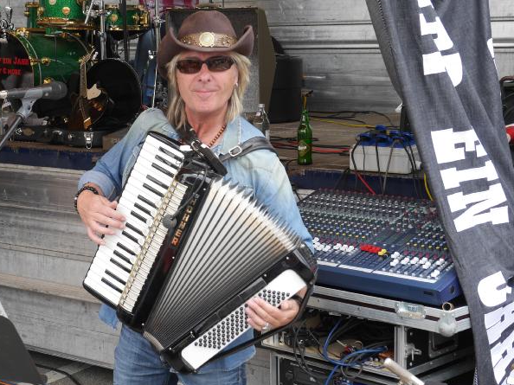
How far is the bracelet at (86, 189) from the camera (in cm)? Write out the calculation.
Edges: (74, 207), (97, 189)
True size ≈ 7.3 cm
Size in the image = sqrt((97 - 74)^2 + (207 - 189)^2) = 29 px
Focal length ≈ 1000 px
Distance from the camera = focal length * true size / size in the image = 1000 * 7.3 / 29 = 251.7 cm
